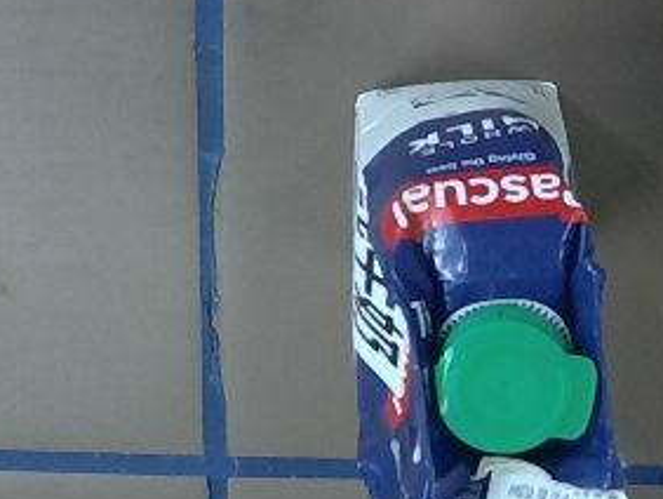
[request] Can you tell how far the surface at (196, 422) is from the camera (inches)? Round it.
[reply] 18 inches
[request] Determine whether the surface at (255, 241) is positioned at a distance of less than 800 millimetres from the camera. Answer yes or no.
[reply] yes
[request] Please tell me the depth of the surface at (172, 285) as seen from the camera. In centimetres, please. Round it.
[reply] 44 centimetres
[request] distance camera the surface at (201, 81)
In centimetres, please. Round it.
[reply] 41 centimetres
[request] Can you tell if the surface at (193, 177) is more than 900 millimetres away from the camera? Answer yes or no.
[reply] no
